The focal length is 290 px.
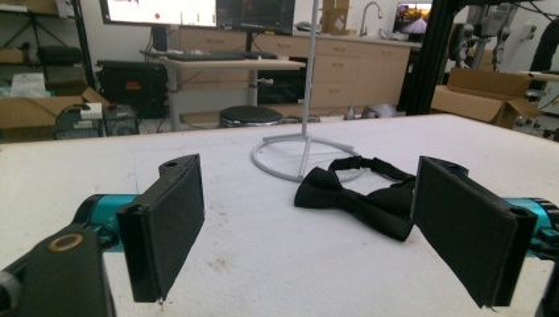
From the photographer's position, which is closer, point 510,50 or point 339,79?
point 339,79

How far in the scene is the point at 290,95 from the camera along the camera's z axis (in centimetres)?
295.7

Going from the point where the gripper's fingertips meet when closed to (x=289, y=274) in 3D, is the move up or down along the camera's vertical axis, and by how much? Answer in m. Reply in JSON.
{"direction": "down", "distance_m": 0.065}

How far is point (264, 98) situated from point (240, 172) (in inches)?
102.52

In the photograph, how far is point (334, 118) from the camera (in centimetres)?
309.0

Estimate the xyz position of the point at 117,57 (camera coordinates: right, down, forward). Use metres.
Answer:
(-1.472, -0.919, 2.586)

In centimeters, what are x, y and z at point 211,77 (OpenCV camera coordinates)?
(-60.0, -71.5, 251.6)

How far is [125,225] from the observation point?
0.06 meters

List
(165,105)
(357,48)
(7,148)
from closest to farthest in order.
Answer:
(7,148) < (165,105) < (357,48)

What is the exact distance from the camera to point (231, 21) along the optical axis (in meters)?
1.78

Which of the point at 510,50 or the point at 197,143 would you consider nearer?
the point at 197,143

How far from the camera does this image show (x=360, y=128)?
19.52 inches

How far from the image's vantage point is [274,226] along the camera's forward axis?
22.3 centimetres

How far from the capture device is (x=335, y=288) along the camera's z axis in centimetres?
17.1

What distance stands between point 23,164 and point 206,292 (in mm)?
261

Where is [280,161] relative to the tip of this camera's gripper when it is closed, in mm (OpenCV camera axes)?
(-9, -4, 227)

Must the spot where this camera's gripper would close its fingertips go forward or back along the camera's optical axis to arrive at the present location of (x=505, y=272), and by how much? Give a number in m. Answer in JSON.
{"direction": "back", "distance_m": 0.051}

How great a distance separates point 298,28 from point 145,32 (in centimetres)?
142.7

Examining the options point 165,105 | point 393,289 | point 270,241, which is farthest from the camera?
point 165,105

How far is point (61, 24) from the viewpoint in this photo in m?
2.38

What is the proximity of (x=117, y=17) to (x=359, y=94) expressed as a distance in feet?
8.12

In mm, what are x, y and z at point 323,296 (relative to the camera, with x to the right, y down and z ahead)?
(25, 80, 165)

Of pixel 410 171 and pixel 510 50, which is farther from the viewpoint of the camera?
pixel 510 50

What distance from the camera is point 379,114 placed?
2.37 m

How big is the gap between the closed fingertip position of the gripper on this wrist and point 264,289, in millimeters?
89

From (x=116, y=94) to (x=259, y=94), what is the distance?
49.20 inches

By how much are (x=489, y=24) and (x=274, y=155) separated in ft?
12.25
